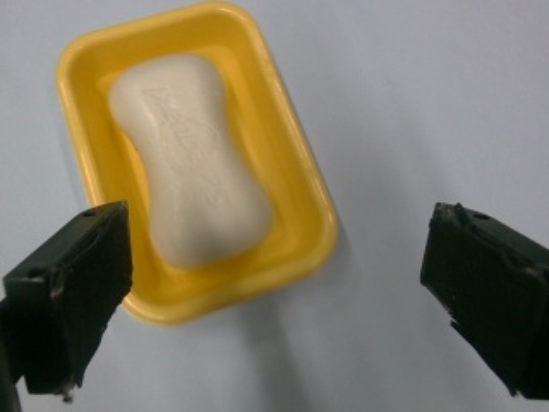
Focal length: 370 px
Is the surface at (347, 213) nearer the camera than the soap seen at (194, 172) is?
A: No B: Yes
A
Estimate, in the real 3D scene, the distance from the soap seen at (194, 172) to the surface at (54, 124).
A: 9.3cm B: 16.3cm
A
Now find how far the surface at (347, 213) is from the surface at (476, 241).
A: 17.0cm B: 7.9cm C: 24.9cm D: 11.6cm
D
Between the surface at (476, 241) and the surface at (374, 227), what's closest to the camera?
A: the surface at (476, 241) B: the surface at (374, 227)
A
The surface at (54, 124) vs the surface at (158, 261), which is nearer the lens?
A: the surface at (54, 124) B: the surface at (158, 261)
B
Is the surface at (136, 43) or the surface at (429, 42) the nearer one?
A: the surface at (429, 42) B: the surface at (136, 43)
B
